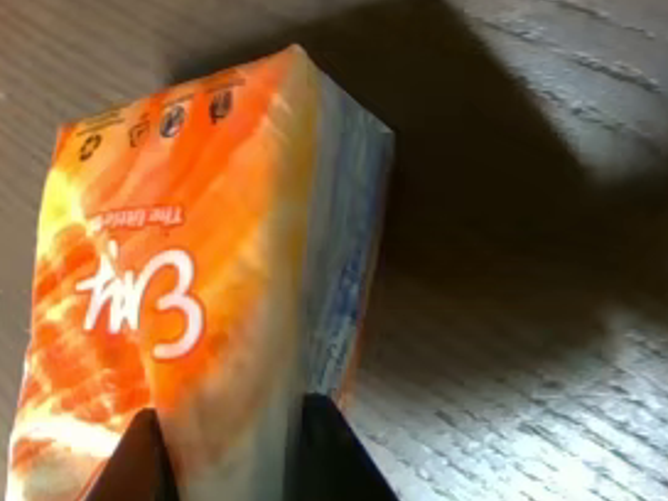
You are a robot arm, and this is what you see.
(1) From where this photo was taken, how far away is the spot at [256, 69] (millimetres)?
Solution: Depth: 93mm.
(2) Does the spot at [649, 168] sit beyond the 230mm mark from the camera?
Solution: No.
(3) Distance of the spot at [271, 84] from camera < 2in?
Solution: No.
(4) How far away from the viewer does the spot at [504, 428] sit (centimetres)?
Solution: Estimated at 11.7cm.
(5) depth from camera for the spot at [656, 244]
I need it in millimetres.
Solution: 97mm or so.
